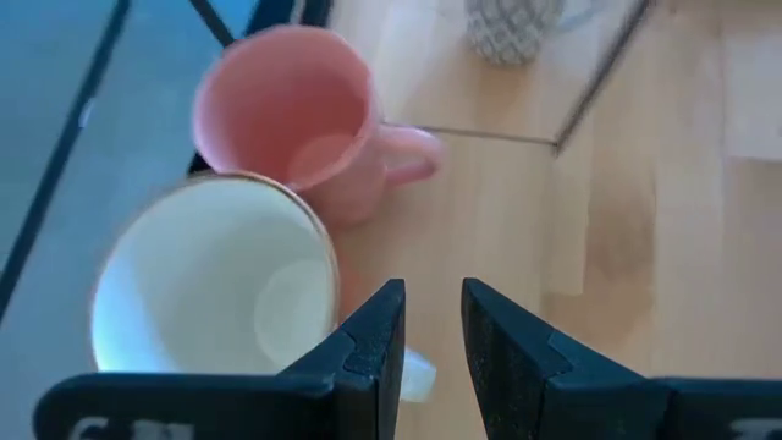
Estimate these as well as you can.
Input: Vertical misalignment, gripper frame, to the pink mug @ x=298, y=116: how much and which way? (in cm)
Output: up: 3.6
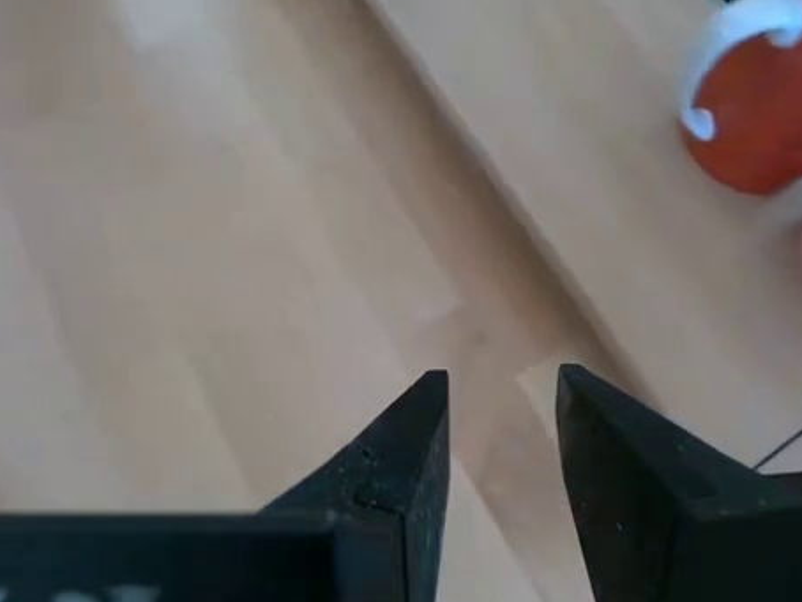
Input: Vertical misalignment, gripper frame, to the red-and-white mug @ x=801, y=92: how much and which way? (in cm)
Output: up: 5.6
